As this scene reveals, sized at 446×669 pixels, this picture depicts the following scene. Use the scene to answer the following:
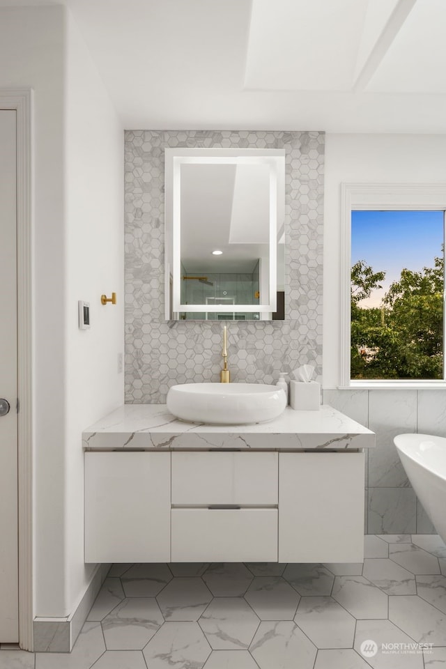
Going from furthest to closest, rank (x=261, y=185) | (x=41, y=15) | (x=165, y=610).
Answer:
(x=261, y=185), (x=165, y=610), (x=41, y=15)

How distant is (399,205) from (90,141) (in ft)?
5.77

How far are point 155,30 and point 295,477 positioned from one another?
1874mm

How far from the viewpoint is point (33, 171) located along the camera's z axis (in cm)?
155

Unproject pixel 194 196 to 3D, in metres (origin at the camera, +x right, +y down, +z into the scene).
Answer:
(-0.17, -0.80, 2.43)

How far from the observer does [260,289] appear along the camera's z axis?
2441 millimetres

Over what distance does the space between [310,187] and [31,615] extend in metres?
2.44

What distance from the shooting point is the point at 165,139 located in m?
2.43

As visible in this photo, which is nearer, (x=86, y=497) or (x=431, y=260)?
(x=86, y=497)

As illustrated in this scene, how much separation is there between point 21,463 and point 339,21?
7.43 ft

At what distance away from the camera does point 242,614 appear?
1.82 metres

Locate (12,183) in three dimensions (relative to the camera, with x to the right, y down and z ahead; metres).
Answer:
(-0.78, -0.56, 1.56)

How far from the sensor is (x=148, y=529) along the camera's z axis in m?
1.76

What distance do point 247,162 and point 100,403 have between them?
61.2 inches

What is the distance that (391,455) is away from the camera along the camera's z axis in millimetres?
2496

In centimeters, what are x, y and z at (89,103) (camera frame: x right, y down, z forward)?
(-58, -100, 182)

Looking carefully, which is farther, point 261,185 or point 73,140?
point 261,185

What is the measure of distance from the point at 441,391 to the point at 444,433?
256 millimetres

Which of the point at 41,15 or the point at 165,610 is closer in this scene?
the point at 41,15

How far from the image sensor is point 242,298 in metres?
2.44

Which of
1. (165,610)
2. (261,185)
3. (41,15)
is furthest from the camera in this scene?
(261,185)

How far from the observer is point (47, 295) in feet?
5.13

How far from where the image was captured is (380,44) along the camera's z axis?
177 cm
